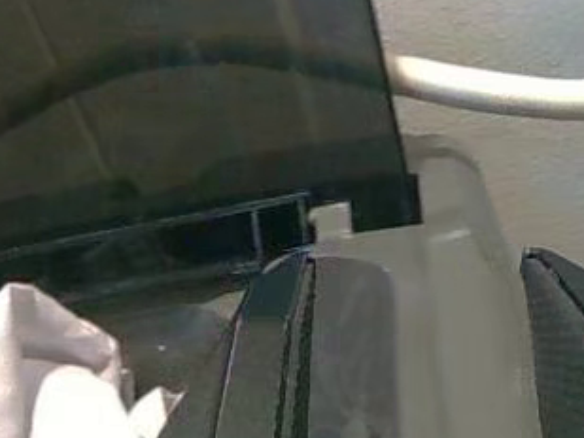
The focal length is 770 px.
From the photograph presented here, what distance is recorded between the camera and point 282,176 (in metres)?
0.339

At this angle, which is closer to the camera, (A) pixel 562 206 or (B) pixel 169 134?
(B) pixel 169 134

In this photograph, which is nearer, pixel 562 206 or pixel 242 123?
pixel 242 123

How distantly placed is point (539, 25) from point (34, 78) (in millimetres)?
319

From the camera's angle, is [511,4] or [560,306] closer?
[560,306]

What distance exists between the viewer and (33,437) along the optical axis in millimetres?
299

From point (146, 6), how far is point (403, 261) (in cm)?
15.7

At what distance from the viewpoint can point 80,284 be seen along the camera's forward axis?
1.188 feet

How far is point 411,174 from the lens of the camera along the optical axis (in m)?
0.330

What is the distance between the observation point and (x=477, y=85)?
31.1 centimetres

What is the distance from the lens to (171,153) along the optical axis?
0.348 metres

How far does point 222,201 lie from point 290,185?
1.30 inches

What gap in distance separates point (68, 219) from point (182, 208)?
2.33 inches

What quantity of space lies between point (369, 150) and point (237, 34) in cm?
7.5

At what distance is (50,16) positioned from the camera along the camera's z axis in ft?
1.092

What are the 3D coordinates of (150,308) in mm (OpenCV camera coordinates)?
(-62, 39, 344)

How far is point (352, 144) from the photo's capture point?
0.327m

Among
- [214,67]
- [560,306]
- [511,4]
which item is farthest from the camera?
[511,4]

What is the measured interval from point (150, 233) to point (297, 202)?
0.239 ft

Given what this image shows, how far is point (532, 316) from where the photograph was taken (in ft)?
0.354

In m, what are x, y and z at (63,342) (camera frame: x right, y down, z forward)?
(-0.098, 0.053, 0.338)

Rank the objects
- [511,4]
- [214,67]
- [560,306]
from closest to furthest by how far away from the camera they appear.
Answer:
[560,306] < [214,67] < [511,4]

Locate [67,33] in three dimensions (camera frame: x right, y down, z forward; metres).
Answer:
(-0.098, -0.082, 0.335)
